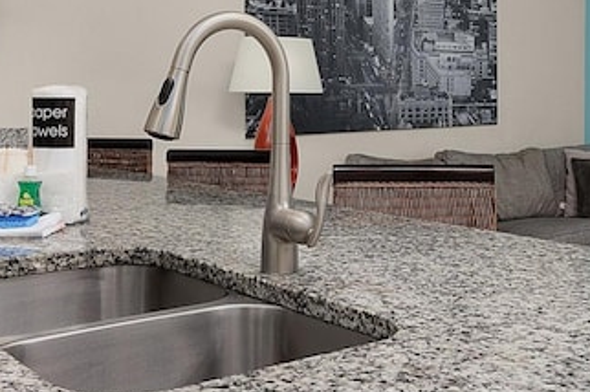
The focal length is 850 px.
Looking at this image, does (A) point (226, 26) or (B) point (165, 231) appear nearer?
(A) point (226, 26)

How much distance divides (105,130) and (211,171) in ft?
4.59

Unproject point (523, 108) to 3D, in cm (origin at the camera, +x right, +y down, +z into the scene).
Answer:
(147, -56, 533)

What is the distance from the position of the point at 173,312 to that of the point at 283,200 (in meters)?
0.20

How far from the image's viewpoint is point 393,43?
4624 mm

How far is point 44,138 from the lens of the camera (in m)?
1.61

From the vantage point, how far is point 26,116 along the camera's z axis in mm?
3502

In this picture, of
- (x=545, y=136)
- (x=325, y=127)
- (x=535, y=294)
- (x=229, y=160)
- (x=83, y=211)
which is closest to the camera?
(x=535, y=294)

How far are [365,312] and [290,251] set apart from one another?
220 millimetres

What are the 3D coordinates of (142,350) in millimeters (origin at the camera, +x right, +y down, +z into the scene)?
(-192, 195, 1115)

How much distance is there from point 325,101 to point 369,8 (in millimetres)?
602

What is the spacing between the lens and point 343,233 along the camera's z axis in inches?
58.8

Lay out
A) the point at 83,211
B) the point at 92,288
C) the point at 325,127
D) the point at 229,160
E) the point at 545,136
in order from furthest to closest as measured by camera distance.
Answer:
the point at 545,136 > the point at 325,127 > the point at 229,160 > the point at 83,211 > the point at 92,288

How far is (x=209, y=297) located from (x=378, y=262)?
0.83 feet

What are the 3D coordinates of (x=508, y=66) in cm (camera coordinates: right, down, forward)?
(136, -82, 524)

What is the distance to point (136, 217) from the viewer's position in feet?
5.62

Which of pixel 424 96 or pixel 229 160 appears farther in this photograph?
pixel 424 96

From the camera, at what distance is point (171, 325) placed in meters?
1.12

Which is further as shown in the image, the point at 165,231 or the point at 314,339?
the point at 165,231

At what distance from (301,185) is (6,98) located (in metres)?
1.50

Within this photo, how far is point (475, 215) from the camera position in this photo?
77.1 inches

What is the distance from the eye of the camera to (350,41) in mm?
4446

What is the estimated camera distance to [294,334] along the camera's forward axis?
1097 mm
